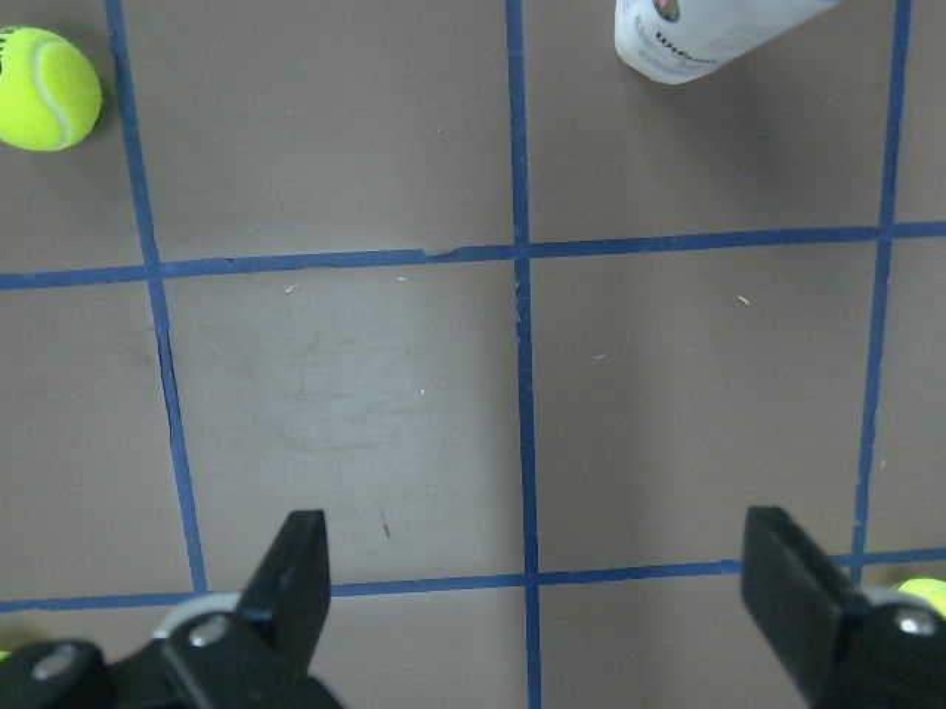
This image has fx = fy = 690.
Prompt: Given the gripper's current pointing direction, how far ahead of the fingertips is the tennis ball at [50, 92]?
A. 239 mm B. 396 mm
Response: A. 239 mm

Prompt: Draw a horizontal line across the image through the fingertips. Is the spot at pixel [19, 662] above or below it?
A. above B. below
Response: B. below

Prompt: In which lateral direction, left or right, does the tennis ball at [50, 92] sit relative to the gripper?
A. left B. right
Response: A. left

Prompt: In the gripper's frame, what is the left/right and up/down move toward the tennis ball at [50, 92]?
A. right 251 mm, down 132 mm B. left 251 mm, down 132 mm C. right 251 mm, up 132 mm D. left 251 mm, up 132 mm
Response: D. left 251 mm, up 132 mm

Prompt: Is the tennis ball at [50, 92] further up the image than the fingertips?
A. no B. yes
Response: B. yes

